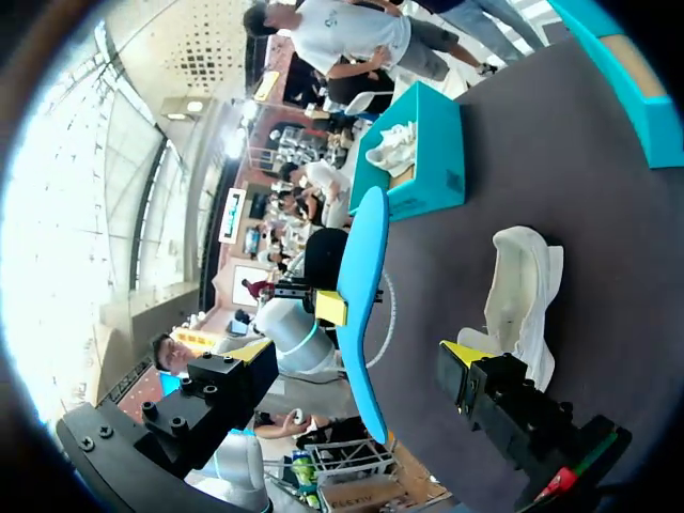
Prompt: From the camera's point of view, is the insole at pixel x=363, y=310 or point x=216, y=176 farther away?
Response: Point x=216, y=176

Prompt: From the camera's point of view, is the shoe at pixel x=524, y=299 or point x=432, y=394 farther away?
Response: Point x=432, y=394

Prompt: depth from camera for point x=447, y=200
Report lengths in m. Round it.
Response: 0.44 meters

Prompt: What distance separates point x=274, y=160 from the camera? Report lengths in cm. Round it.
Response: 571 centimeters

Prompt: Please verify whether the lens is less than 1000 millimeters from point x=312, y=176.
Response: No

